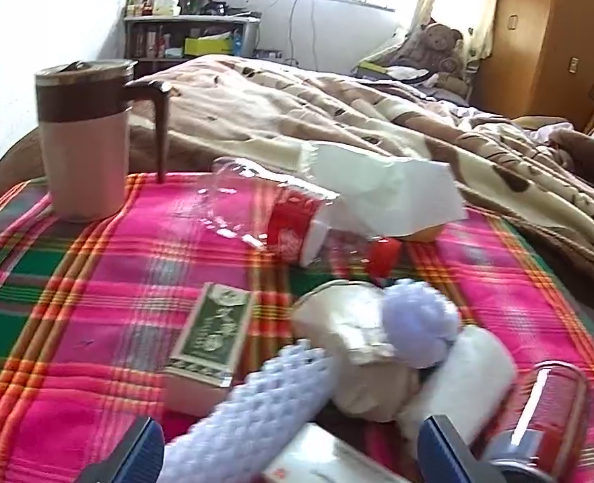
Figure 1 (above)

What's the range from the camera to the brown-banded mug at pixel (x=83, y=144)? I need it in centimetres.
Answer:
29.6 cm
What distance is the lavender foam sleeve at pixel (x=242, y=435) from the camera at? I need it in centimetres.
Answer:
14.6 cm
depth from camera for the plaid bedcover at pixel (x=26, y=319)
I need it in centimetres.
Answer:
21.8 cm
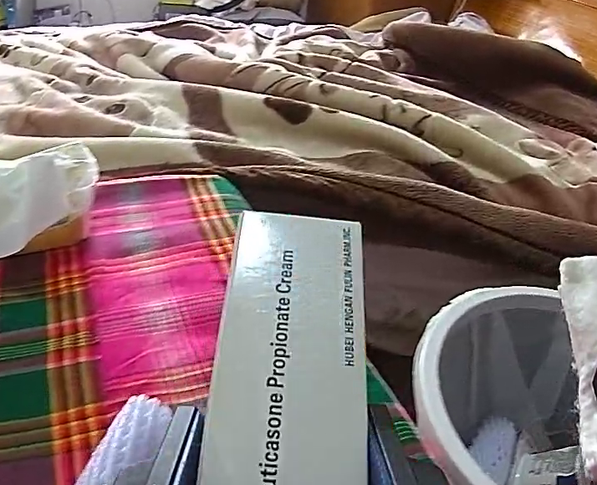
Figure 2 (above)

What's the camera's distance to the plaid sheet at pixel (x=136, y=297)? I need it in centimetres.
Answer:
33.5 cm
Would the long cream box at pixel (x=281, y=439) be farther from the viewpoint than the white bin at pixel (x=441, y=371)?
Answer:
No
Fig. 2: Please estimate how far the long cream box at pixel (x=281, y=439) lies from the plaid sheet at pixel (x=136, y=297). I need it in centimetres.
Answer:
25.9 cm
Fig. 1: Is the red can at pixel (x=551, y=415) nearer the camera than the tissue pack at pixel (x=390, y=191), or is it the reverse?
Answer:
The red can
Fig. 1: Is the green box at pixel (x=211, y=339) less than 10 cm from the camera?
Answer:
No
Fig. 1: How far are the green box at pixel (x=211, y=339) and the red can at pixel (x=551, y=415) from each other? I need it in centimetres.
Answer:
16.9 cm
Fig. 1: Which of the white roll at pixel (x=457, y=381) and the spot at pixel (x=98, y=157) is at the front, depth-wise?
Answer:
The white roll at pixel (x=457, y=381)
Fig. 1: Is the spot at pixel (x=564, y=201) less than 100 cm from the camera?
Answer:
Yes
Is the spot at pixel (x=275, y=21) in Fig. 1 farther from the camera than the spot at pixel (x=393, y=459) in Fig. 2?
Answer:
Yes
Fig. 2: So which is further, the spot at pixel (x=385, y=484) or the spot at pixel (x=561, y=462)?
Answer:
The spot at pixel (x=561, y=462)
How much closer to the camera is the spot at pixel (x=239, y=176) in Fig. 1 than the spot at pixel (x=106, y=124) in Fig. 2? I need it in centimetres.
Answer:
43.8 cm
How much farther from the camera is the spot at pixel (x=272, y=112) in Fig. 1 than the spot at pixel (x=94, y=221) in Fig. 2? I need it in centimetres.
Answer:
47.4 cm
